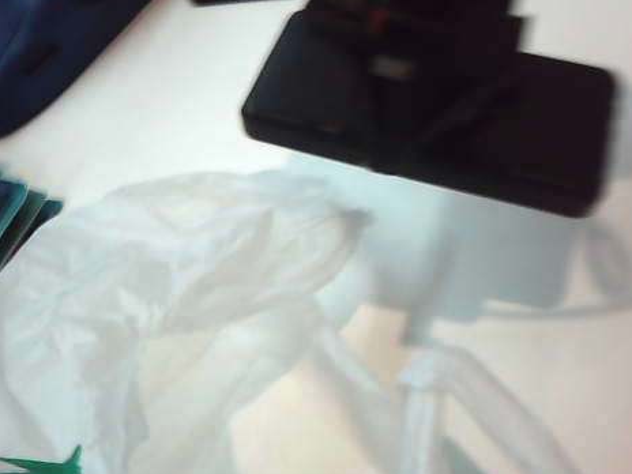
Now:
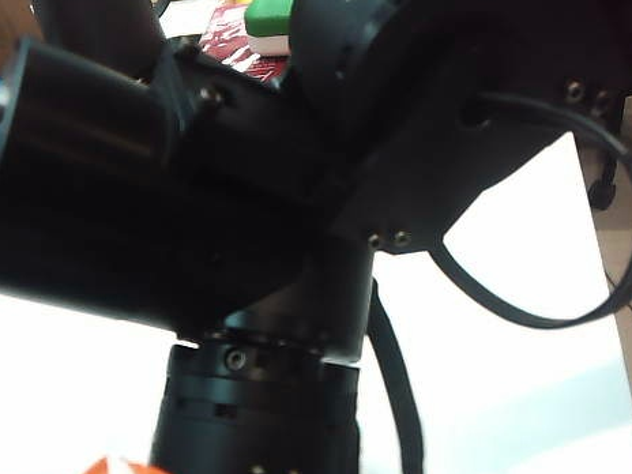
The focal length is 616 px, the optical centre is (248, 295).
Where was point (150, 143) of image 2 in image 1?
moved
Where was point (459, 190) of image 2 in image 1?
moved
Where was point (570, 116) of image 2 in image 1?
moved
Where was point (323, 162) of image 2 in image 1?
out of view
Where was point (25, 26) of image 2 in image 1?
out of view
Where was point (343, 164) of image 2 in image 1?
out of view
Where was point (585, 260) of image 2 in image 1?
out of view
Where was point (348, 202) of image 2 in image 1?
out of view
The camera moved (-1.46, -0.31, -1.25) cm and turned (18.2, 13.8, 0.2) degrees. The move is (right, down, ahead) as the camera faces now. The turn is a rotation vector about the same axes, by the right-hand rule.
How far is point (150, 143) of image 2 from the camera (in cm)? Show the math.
Same point in image 1: it moved, so can't triangulate
Depth ≈ 13.7 cm
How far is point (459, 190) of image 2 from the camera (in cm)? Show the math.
Same point in image 1: it moved, so can't triangulate
Depth ≈ 14.9 cm
